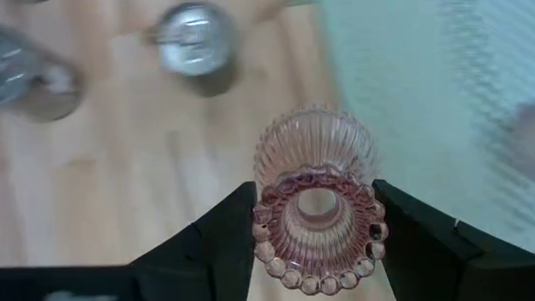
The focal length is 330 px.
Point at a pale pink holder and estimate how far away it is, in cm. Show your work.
Pixel: (318, 250)
Opposite edges: (260, 200), (375, 200)
Apparent size = 375 - 260 = 115 px
Real size: about 3.3 cm
Depth = focal length * real size / apparent size = 330 * 3.3 / 115 = 9.5 cm
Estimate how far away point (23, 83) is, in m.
0.292
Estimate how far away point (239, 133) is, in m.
0.396
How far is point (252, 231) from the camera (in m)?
0.089
